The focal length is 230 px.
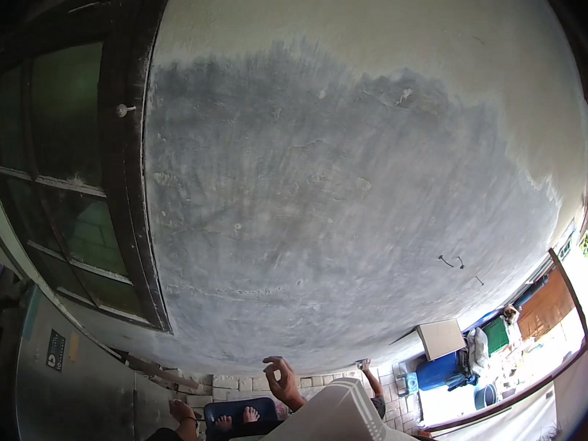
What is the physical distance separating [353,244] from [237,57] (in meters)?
0.447

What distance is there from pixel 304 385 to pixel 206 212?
1.880 meters

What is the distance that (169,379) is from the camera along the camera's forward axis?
1.200 meters

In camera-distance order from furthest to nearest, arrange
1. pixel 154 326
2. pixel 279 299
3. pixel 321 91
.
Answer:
1. pixel 154 326
2. pixel 279 299
3. pixel 321 91

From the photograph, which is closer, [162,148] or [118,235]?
[162,148]

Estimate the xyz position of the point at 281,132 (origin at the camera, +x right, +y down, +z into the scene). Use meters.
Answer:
(-0.018, -0.135, 0.331)

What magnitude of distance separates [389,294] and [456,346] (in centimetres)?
100.9

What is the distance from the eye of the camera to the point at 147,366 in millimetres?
1168

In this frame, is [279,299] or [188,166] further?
[279,299]

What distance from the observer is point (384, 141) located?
352 mm

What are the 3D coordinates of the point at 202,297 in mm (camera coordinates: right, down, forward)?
(-281, 240, 630)

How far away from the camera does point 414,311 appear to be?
894 mm

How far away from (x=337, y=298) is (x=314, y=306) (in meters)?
0.082

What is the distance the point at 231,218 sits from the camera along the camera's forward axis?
435 mm

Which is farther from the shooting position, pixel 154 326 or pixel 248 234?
pixel 154 326

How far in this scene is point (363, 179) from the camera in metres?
0.401

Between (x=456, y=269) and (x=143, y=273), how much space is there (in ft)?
3.484

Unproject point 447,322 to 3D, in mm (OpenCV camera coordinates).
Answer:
(1063, 691, 1169)

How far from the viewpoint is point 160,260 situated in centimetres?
50.5

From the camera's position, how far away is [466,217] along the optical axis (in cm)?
49.8

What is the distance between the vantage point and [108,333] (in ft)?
3.081

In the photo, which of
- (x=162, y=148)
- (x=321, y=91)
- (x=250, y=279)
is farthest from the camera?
(x=250, y=279)

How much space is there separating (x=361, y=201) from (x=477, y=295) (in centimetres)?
124.5
